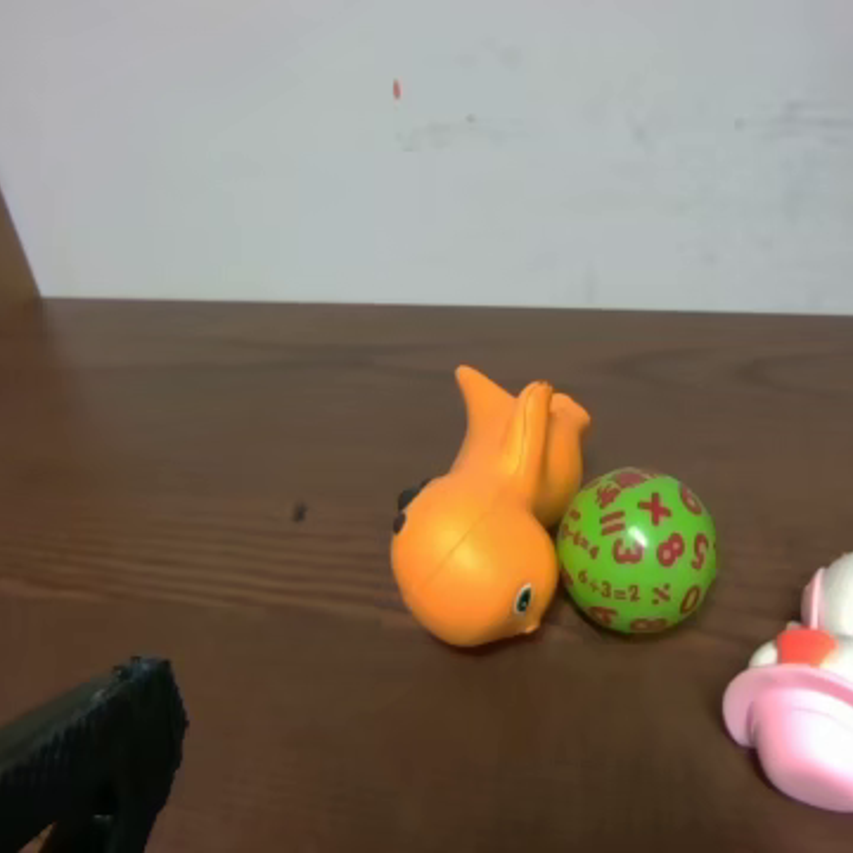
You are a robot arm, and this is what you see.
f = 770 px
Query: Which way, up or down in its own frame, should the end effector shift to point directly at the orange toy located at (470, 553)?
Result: down
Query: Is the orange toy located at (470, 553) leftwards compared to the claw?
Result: Yep.
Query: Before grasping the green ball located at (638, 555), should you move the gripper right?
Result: Yep.
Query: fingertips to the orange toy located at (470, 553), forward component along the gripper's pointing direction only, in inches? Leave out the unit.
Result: 6.8
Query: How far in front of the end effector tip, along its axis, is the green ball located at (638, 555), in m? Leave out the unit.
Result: 0.172
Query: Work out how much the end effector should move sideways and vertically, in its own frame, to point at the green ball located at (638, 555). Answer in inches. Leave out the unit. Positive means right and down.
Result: [1.6, 4.0]
